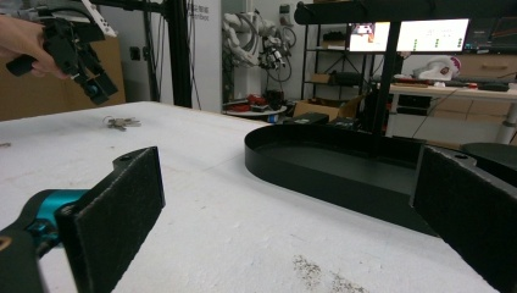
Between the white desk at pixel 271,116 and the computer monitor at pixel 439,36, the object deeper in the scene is the white desk.
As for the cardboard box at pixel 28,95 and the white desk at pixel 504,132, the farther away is the cardboard box.
